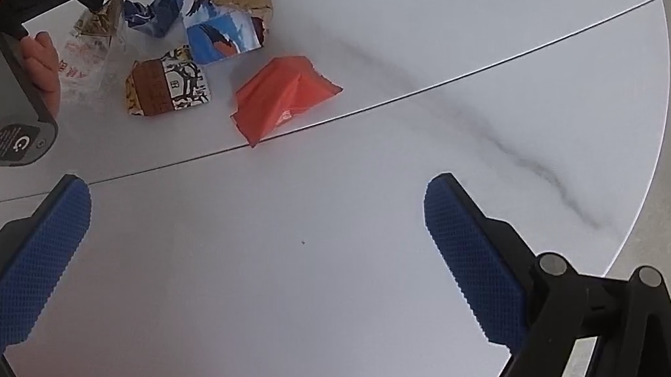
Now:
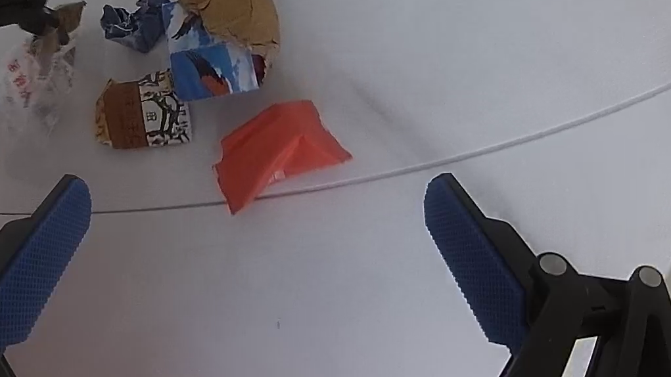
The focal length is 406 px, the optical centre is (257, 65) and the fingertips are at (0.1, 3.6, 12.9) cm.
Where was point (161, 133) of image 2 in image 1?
[184, 97]
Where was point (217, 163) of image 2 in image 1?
[234, 114]
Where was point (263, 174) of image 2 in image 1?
[272, 112]
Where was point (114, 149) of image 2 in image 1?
[144, 117]
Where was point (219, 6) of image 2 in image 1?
out of view
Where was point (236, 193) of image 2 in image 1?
[251, 130]
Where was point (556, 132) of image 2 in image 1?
[526, 55]
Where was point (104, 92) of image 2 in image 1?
[132, 71]
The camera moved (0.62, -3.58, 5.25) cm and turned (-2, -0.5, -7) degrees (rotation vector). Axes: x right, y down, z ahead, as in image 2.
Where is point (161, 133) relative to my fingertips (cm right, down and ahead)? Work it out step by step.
Same point in image 1: (184, 97)
Lens distortion: small
With the camera's turn undone = (184, 97) rotated by (2, 0.5, 7) degrees = (185, 74)
Disparity in y = 74 − 133 = -59 px
Pixels from centre = 74 − 65 = 9 px
Depth = (focal length × move down − pixels from centre × move ahead) / disparity = (406 × (-3.58) − 9 × 5.25) / (-59) = (-1453.48 − 47.25) / (-59) = -1500.73 / (-59) = 25.4 cm
Right of the camera ≈ -6.2 cm
Down from the camera ≈ 4.4 cm
Offset = (right, down, depth) − fingertips = (-6.2, 4.4, 25.4) − (0.1, 3.6, 12.9) = (-6.3, 0.8, 12.5) cm
Would the fingertips close on that exact spot? no
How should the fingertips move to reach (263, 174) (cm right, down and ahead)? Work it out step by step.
Same point in image 1: (272, 112)
Lens distortion: small
With the camera's turn undone = (272, 112) rotated by (2, 0.5, 7) degrees = (271, 99)
Disparity in y = 99 − 174 = -75 px
Pixels from centre = 99 − 65 = 34 px
Depth = (focal length × move down − pixels from centre × move ahead) / disparity = (406 × (-3.58) − 34 × 5.25) / (-75) = (-1453.48 − 178.5) / (-75) = -1631.98 / (-75) = 21.8 cm
Right of the camera ≈ 0.4 cm
Down from the camera ≈ 6.0 cm
Offset = (right, down, depth) − fingertips = (0.4, 6.0, 21.8) − (0.1, 3.6, 12.9) = (0.3, 2.4, 8.9) cm
Would the fingertips close on that exact spot? no
